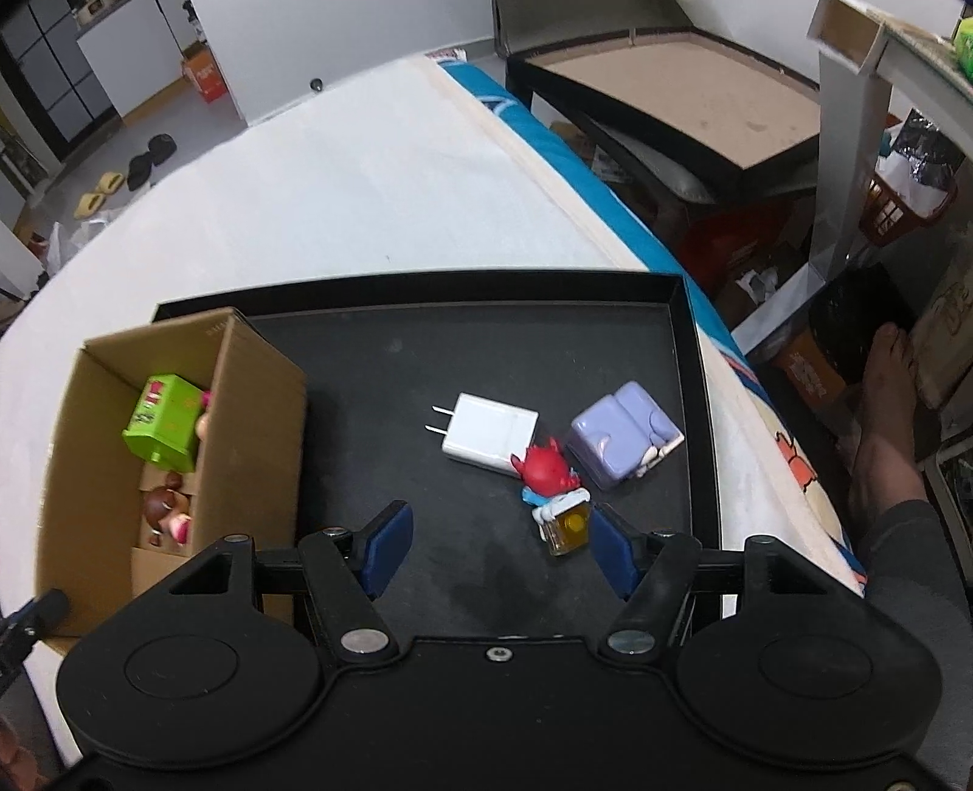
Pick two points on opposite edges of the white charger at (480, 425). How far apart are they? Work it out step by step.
Real size: about 3.6 cm
Opposite edges: (470, 463), (488, 399)
Apparent size = sqrt((488 - 470)^2 + (463 - 399)^2) = 66 px
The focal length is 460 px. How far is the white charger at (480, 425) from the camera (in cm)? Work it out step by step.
Distance from the camera = focal length * real size / apparent size = 460 * 3.6 / 66 = 25.1 cm
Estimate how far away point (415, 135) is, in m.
0.384
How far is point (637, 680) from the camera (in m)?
0.050
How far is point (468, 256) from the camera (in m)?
0.321
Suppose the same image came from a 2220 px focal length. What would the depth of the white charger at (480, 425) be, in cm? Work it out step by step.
Distance from the camera = focal length * real size / apparent size = 2220 * 3.6 / 66 = 121.1 cm
